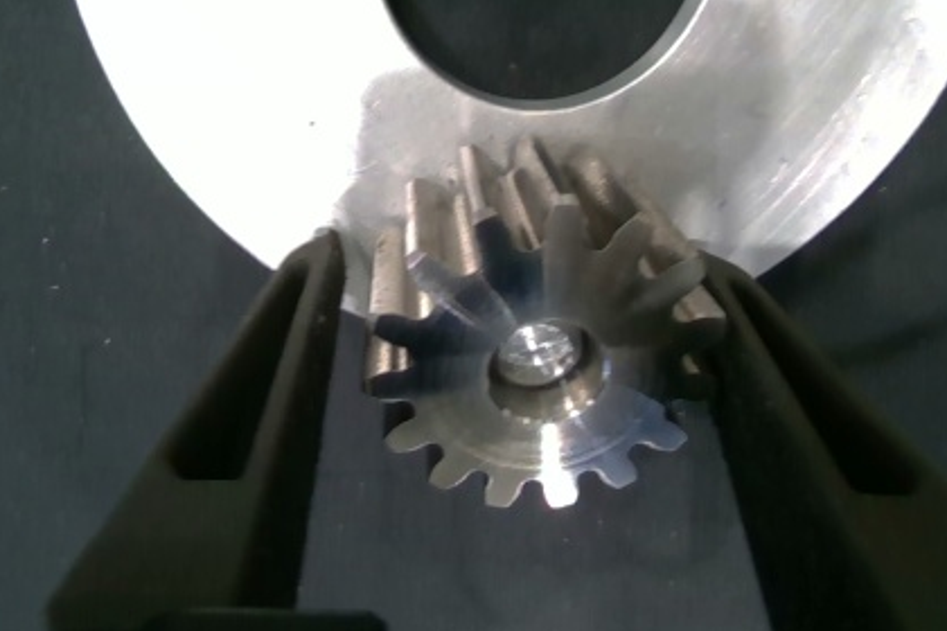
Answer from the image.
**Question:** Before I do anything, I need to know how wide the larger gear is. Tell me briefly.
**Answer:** Around 5cm, I'd say.

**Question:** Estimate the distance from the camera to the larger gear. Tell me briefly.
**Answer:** Around 10cm.

